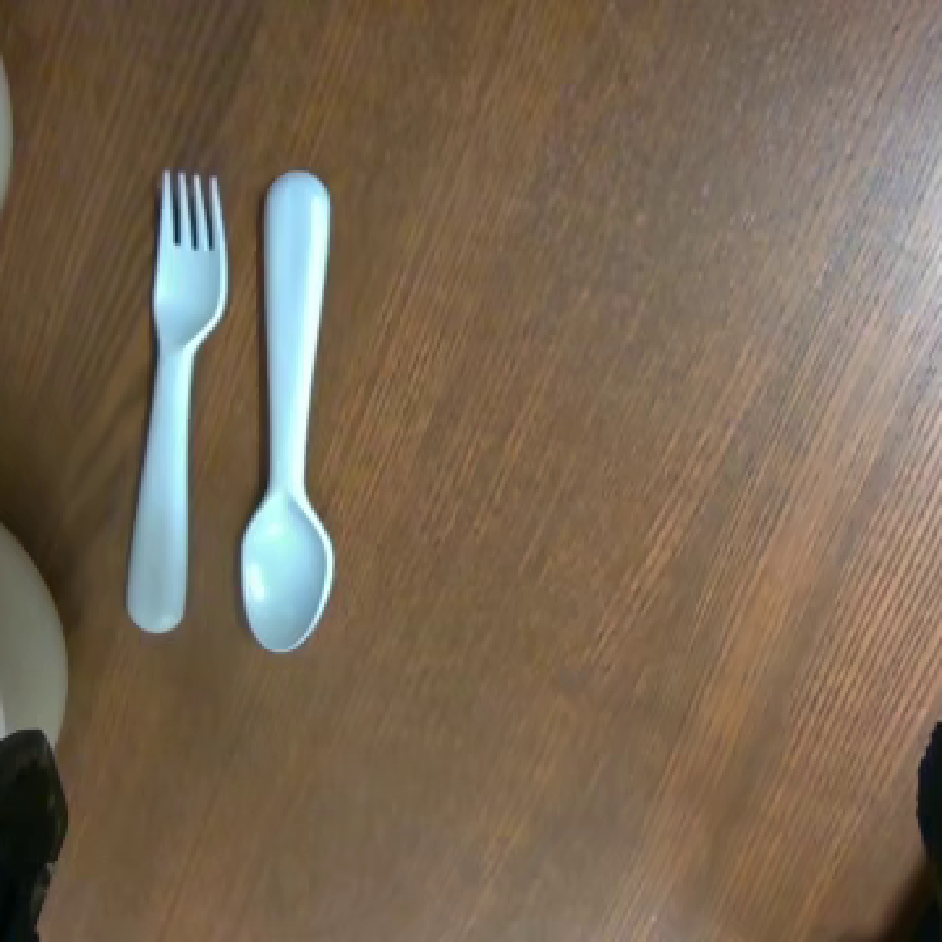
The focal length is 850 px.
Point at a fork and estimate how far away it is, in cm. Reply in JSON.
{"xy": [189, 296], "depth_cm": 28.9}
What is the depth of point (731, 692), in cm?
29.1
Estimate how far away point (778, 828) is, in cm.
29.6
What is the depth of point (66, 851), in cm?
33.7
